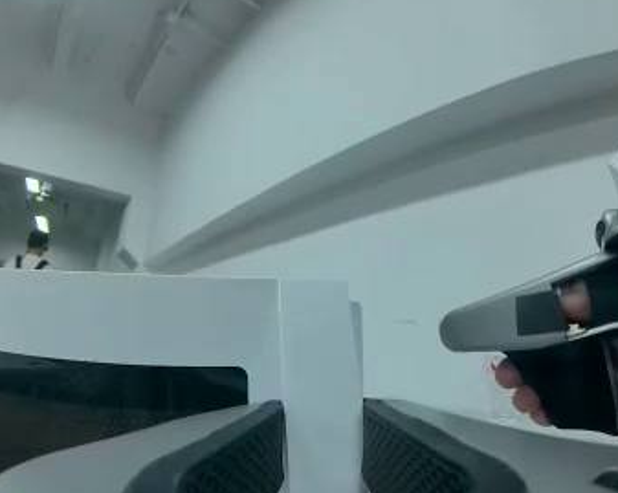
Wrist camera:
Check whether the distance from the camera to the point at 470,371 exceeds 4.4 ft. (yes/no)
No
Give me the depth of the point at 320,257. Round it.
The camera is 3 ft from the point at 320,257.
Which is the more faraway one, the point at 72,198 or the point at 230,116?
The point at 72,198 is the farther one.
